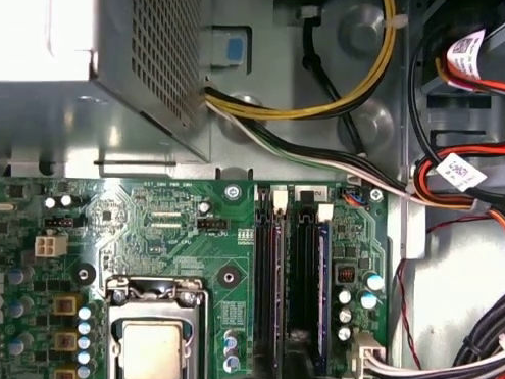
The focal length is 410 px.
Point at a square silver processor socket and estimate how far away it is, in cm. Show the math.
Pixel: (150, 360)
Edges: (120, 352), (183, 352)
Size in the image = 183 - 120 = 63 px
Actual size ≈ 3.1 cm
Distance from the camera = focal length × actual size / size in the image = 410 × 3.1 / 63 = 20.2 cm
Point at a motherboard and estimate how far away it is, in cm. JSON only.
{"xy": [83, 296], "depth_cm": 20.6}
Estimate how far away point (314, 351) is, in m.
0.18
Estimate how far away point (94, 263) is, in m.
0.21
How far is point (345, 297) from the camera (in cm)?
19.3
